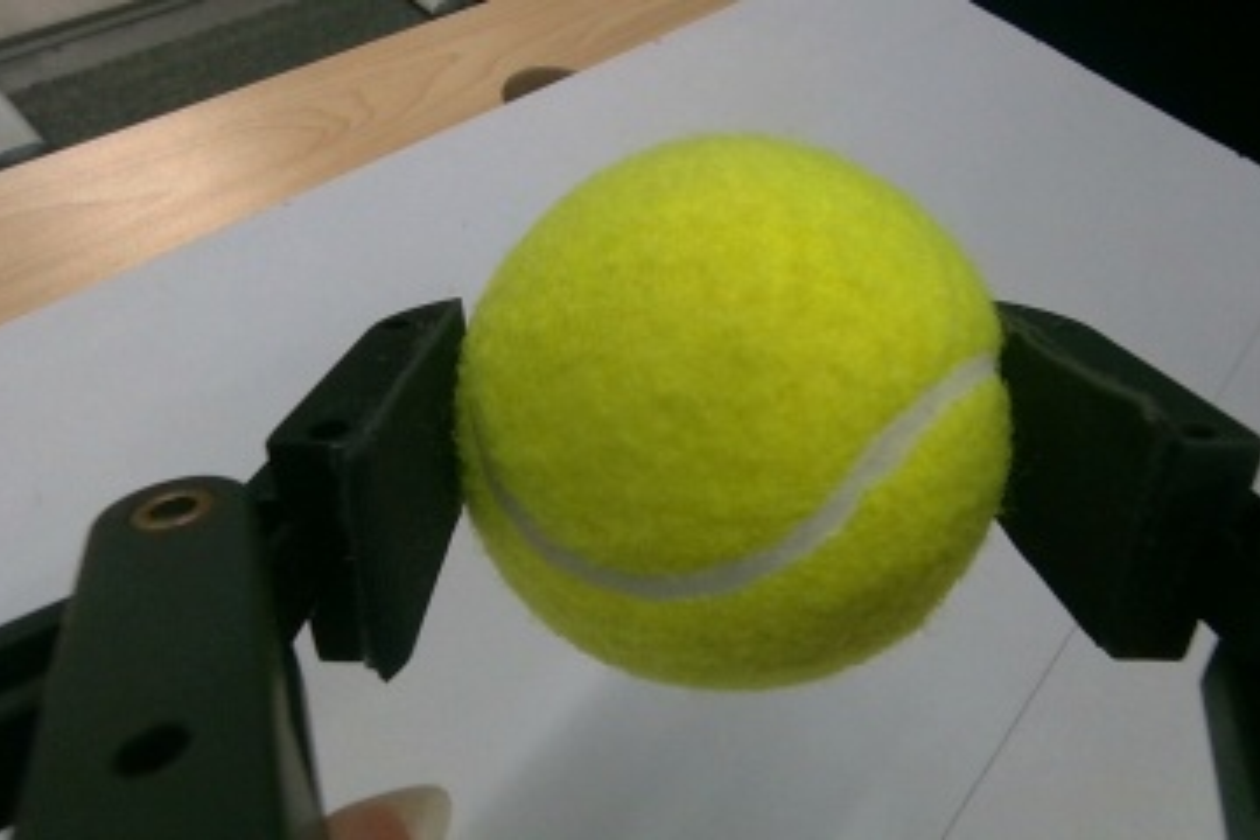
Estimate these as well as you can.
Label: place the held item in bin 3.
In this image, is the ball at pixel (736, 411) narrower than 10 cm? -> yep
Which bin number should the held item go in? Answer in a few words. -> Bin 3
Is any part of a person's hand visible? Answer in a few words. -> Yes, a fingertip is visible.
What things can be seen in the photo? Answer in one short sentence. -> A yellow-green tennis ball between black gripper jaws, a white sheet, a wooden surface and part of a fingertip are in view.
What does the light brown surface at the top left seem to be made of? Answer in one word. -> Wood
